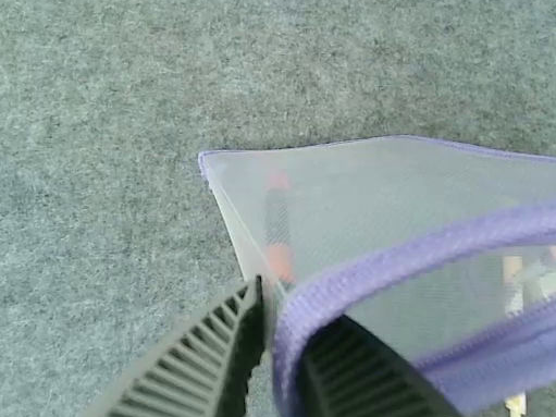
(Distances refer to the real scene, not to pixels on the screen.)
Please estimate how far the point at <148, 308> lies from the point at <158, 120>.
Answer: 10.5 centimetres
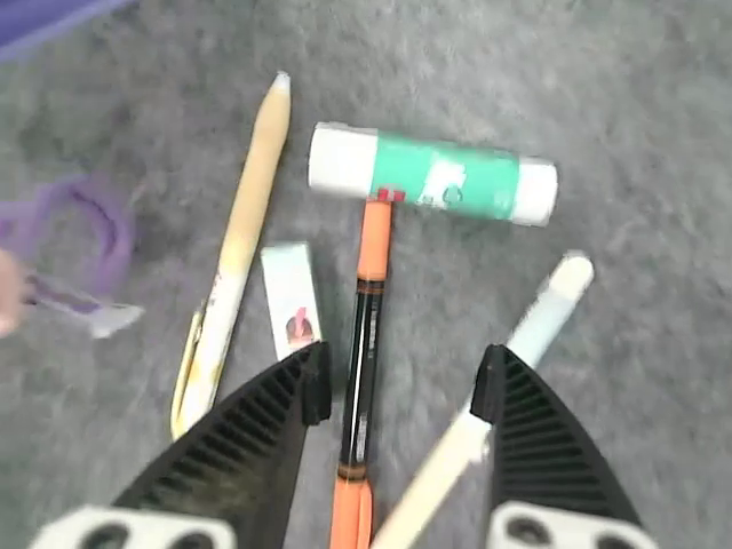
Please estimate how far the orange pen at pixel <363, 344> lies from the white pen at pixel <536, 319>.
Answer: 6.3 centimetres
